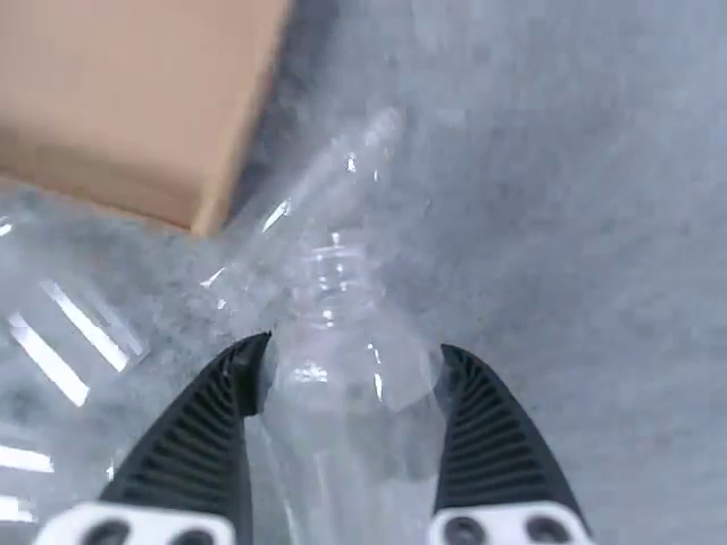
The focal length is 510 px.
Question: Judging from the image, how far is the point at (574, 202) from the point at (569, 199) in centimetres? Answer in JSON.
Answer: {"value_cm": 0.3}

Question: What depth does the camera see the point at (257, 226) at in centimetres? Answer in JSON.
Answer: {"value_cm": 24.1}

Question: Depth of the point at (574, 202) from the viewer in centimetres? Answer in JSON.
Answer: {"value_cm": 26.3}

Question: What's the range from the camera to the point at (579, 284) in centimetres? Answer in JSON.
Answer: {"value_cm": 26.5}

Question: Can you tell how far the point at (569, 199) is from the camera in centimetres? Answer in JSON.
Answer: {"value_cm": 26.3}

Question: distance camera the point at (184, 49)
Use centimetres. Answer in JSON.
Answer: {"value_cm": 24.0}

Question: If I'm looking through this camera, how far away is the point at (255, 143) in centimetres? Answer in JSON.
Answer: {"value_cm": 24.0}

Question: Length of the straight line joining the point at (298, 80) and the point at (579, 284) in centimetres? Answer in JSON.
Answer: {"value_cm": 17.3}

